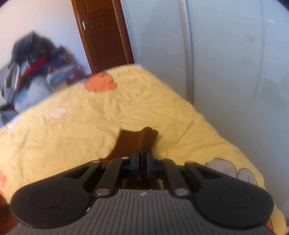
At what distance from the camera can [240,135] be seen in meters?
0.419

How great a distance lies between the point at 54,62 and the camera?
143.8cm

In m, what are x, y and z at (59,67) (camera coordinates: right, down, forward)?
(-1.149, -0.732, 1.492)

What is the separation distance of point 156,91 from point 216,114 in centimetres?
38.8

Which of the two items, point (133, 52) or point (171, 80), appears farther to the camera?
point (133, 52)

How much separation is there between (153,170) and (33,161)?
22.9 cm

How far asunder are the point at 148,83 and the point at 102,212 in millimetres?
270

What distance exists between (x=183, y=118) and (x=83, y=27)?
2295 mm

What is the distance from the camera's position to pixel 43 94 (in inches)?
54.59

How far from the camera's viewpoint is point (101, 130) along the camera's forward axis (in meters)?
0.202

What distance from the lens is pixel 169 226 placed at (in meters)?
0.036

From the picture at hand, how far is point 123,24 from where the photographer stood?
94.9 cm

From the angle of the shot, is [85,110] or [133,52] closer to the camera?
[85,110]

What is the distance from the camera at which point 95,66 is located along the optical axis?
2.064 metres

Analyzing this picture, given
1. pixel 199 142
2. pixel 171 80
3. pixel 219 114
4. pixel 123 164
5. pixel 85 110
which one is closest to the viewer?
pixel 123 164

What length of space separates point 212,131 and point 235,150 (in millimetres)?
42

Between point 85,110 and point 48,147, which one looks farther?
point 85,110

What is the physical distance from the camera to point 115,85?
30.5 centimetres

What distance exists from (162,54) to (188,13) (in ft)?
1.144

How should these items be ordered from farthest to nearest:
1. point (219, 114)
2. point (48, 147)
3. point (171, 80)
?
point (171, 80)
point (219, 114)
point (48, 147)

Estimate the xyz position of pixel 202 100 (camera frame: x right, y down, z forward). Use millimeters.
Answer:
(272, -92, 565)

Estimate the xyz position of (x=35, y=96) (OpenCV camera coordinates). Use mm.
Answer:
(-1400, -323, 1320)

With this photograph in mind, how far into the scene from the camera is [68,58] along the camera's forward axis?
1.635m
